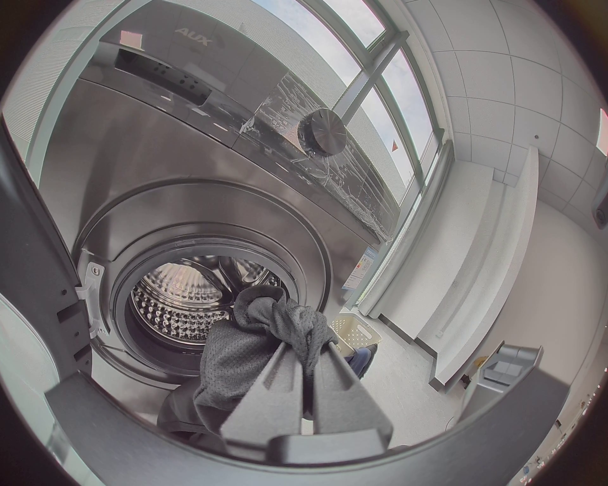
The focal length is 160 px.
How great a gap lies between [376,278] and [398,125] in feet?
5.85

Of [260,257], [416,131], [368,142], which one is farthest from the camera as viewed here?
[416,131]

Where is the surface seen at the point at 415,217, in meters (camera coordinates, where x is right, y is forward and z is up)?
(1.453, 1.883, 0.322)

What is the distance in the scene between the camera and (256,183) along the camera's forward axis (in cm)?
17.4

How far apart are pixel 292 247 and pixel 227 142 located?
165 mm

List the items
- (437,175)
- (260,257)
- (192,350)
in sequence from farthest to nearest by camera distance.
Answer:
(437,175)
(192,350)
(260,257)

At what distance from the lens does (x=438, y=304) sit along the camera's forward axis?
167.8 centimetres

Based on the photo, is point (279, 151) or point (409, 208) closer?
point (279, 151)

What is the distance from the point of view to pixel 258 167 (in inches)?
6.53

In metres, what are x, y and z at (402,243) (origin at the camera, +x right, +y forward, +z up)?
(1.236, 1.894, -0.013)

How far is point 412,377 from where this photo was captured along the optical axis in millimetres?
1108

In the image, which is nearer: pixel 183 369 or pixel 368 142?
pixel 183 369

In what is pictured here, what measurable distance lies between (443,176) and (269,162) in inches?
109.15

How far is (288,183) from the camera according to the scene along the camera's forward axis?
0.19 meters

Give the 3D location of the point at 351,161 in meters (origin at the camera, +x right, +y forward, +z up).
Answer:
(0.070, 0.225, 0.121)

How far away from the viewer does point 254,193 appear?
180mm

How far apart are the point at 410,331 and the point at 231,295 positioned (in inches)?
92.59

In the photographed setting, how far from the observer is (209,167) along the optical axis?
14.2 centimetres

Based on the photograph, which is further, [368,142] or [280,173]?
[368,142]

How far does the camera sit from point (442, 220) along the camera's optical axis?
1861 millimetres

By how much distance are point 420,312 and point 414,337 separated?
365mm

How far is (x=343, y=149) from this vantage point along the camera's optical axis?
19.1 centimetres

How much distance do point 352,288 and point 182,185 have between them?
38.4 centimetres
